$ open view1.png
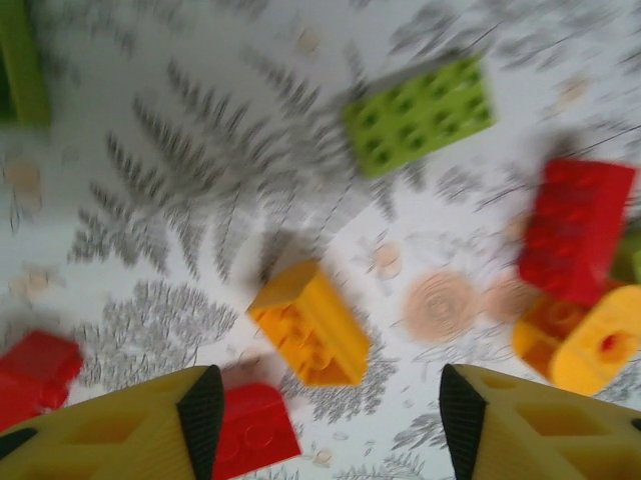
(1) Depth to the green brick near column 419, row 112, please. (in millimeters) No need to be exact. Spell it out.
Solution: one hundred sixty-four millimetres
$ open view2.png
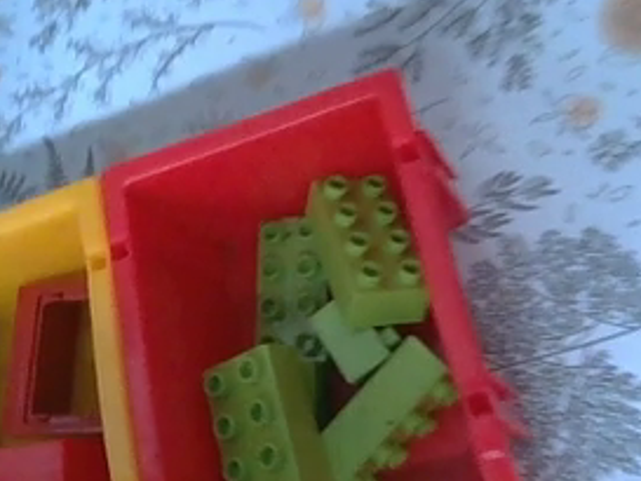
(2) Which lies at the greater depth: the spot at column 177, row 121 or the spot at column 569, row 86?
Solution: the spot at column 177, row 121
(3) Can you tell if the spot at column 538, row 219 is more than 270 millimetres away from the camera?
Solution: yes
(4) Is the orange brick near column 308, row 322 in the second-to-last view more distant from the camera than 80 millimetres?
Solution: yes
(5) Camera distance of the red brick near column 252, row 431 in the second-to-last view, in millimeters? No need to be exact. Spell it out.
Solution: one hundred seventy-one millimetres
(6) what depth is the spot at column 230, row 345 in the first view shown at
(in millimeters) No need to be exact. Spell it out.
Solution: one hundred eighty-three millimetres
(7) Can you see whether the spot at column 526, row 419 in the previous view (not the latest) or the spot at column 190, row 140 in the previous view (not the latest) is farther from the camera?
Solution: the spot at column 190, row 140 in the previous view (not the latest)
